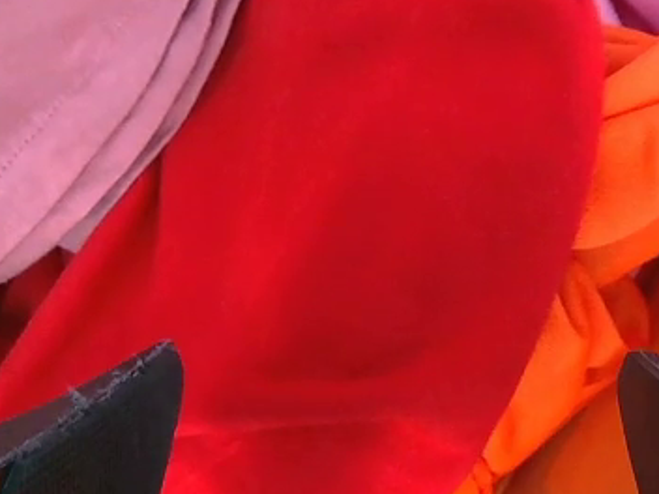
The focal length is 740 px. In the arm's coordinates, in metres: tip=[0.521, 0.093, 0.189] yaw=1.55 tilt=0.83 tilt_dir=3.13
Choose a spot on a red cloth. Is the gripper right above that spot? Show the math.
Red cloth: pixel (343, 242)
Going straight down, the gripper lands at: (408, 346)
Error right in the picture ~ -0.016 m
Error up in the picture ~ 0.025 m
Picture right, in the arm's axes = (cos(yaw), sin(yaw)) = (cos(1.55), sin(1.55)) = (0.021, 1.000)
Picture up, in the arm's axes = (-sin(yaw), cos(yaw)) = (-1.000, 0.021)
Move = error right * picture right + error up * picture up = -0.016 * (0.021, 1.000) + 0.025 * (-1.000, 0.021) = (-0.025, -0.015) m
Target = tip + move = (0.521, 0.093) + (-0.025, -0.015) = (0.496, 0.078) m
Length of the move = sqrt((-0.025)**2 + (-0.015)**2) = 0.029 m
Lined up (within 0.02 m)? 0.029 >= 0.02, so no
